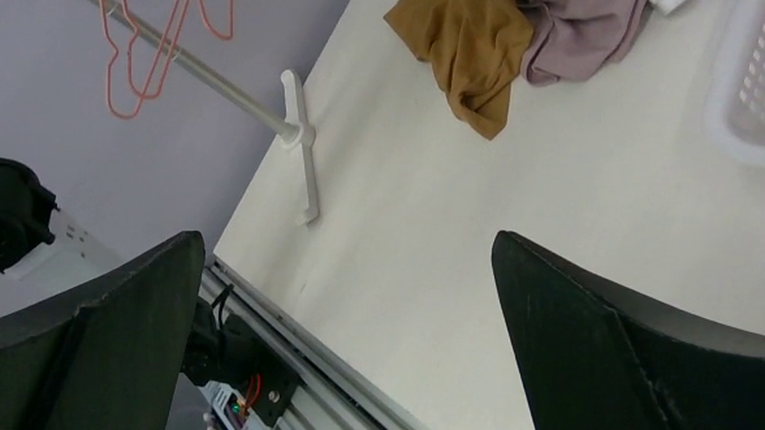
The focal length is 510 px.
the white basket located at (734, 119) offset from fingertips along pointing direction - 6 inches
the white basket located at (734, 119) side-to-side offset from the fingertips - right by 10 inches
